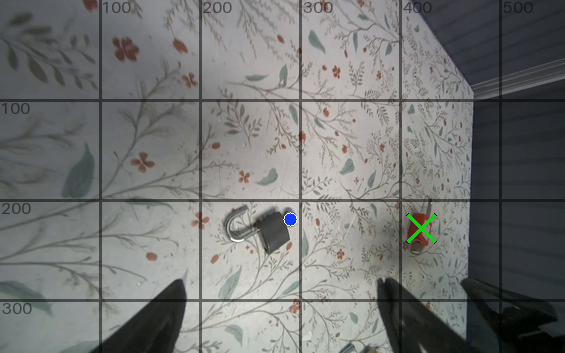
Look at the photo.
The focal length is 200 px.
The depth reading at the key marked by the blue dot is 22.6 cm.
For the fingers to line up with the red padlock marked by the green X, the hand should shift 26.2 cm to the right.
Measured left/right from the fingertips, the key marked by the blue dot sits 1.1 cm to the right.
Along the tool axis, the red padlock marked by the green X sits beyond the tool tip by 22.4 cm.
